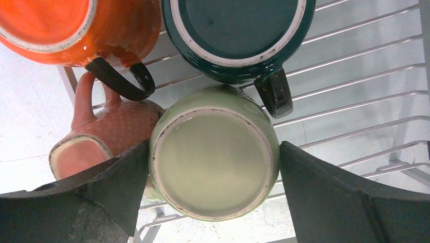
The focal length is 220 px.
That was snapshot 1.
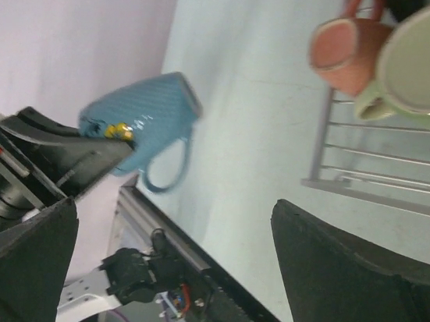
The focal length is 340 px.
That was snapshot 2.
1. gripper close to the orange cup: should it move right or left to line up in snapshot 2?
right
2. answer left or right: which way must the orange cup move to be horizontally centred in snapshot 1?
right
